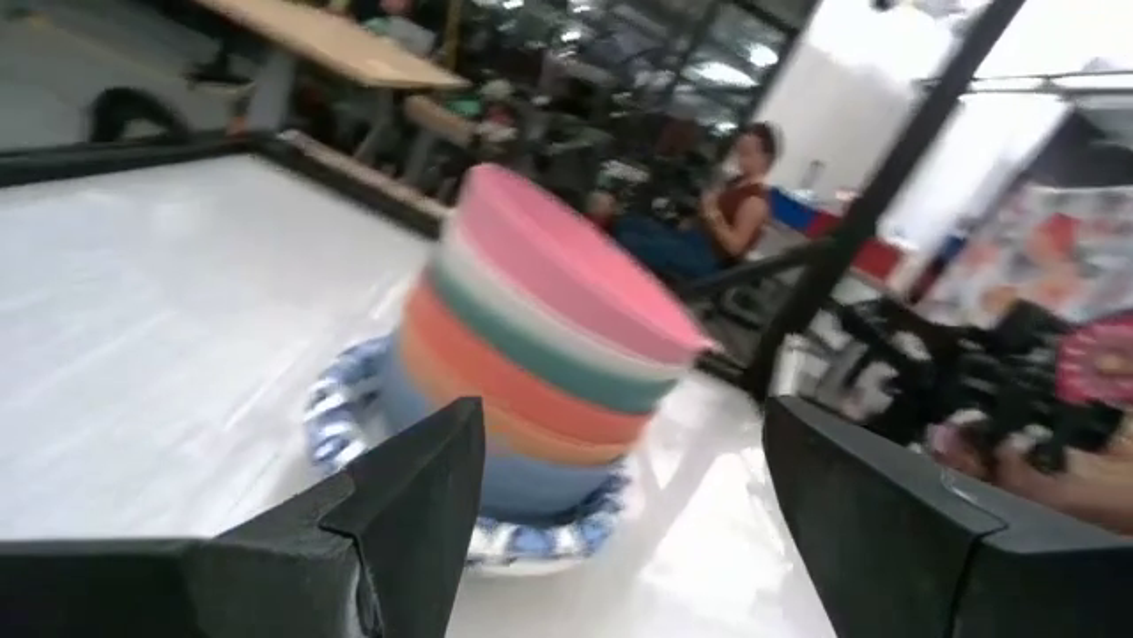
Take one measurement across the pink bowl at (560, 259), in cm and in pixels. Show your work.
Physical size ≈ 13.5 cm
Edge pixels: (466, 186), (689, 358)
Size in the image = sqrt((689 - 466)^2 + (358 - 186)^2) = 282 px
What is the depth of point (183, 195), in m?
0.537
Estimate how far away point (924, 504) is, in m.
0.065
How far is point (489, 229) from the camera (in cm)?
25.3
